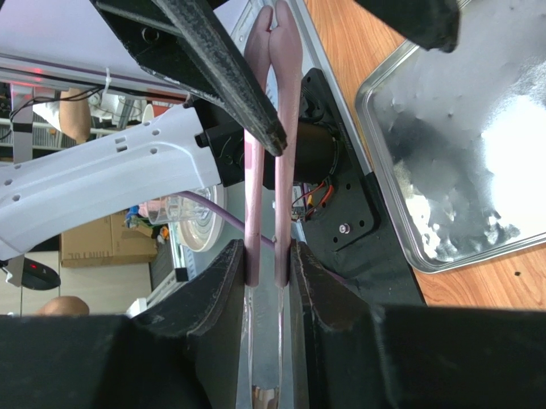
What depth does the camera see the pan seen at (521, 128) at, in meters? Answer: Maybe 0.243 meters.
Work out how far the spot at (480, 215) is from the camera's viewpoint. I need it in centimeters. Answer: I'd say 26.5 centimeters.
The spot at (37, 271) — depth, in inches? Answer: It's about 23.2 inches away.
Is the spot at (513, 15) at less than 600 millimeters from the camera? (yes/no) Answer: yes
